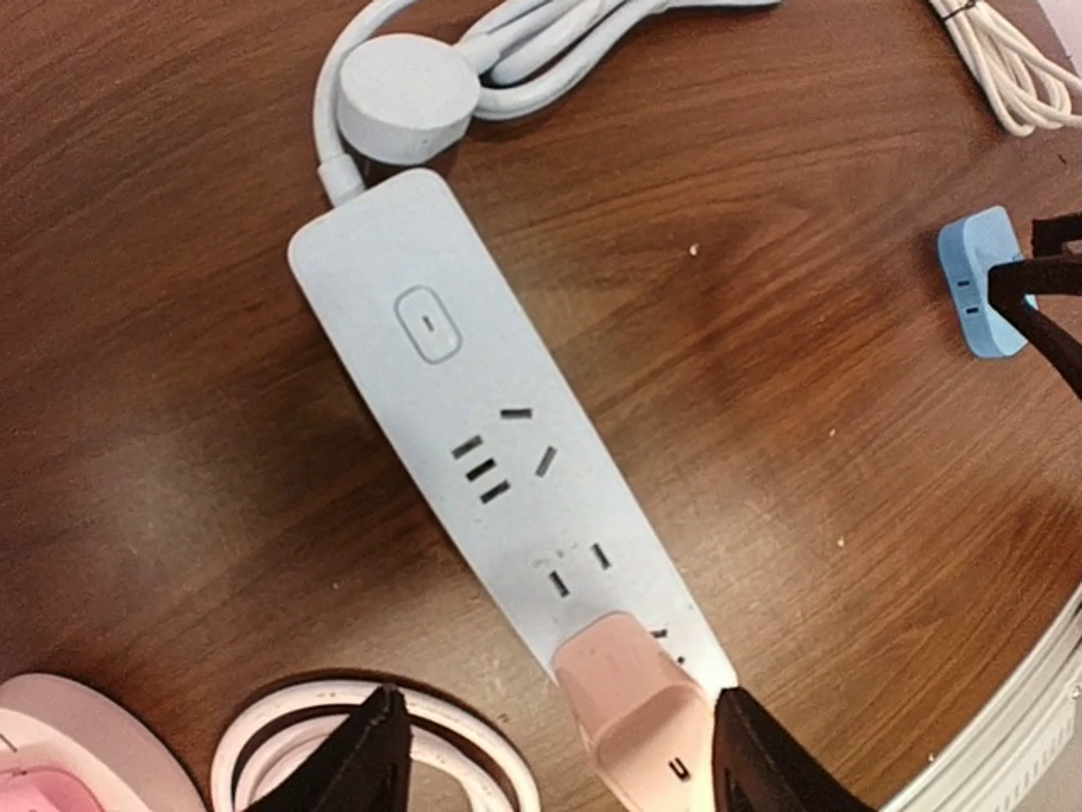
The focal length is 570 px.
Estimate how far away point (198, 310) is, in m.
0.142
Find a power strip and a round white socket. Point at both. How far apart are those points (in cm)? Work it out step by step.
Power strip: pixel (464, 388), depth ~ 13.3 cm
Round white socket: pixel (408, 88), depth ~ 12.2 cm
Offset across the image ~ 7.7 cm
Depth offset = 13.3 - 12.2 = 1.1 cm
Straight-line distance = sqrt(offset across the image**2 + depth offset**2) = sqrt(7.7**2 + 1.1**2) = 7.8 cm
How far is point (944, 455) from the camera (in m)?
0.207
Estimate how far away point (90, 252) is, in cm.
13.2
